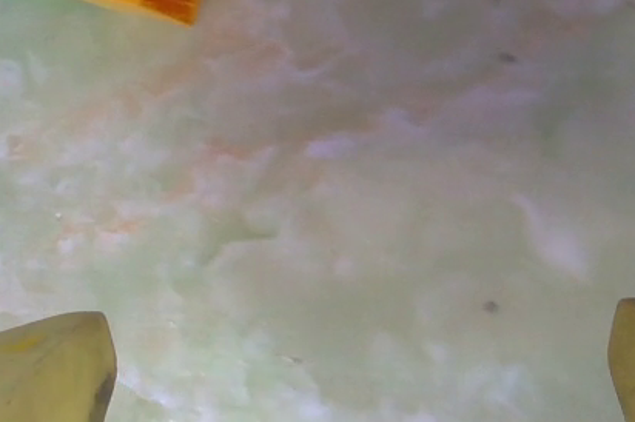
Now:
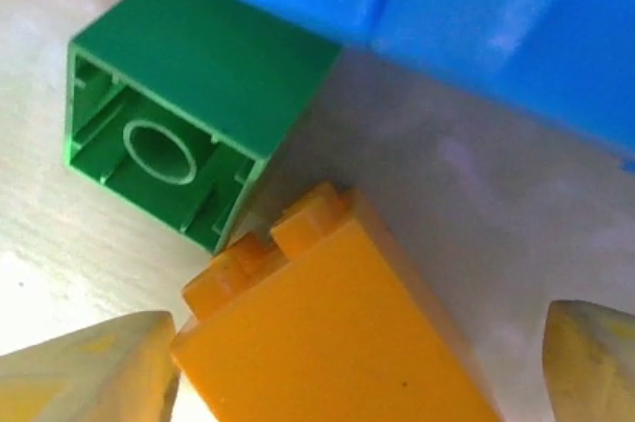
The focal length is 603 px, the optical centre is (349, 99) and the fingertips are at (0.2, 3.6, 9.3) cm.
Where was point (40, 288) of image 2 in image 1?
[17, 67]
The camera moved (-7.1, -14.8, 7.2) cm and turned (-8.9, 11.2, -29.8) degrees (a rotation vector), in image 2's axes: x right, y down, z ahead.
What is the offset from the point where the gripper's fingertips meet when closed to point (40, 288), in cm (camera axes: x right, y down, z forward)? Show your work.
Same point in image 1: (17, 67)
Lens distortion: small
Without the rotation = (17, 67) rotated by (8.9, -11.2, 29.8) degrees = (-72, -263)
Disparity in y = -263 - 288 = -551 px
Pixels from centre = -263 - 99 = -362 px
Depth = (focal length × move down - pixels from centre × move ahead) / disparity = (603 × (-14.8) - (-362) × 7.2) / (-551) = (-8924.4 - (-2606.4)) / (-551) = -6318 / (-551) = 11.5 cm
Right of the camera = (x - centre x) × depth / focal length = (40 - 349) × 11.5 / 603 = -5.9 cm
Down from the camera = (y - centre y) × depth / focal length = (288 - 99) × 11.5 / 603 = 3.6 cm
Offset = (right, down, depth) - fingertips = (-5.9, 3.6, 11.5) - (0.2, 3.6, 9.3) = (-6.1, 0.0, 2.2) cm
Between the fingers? no
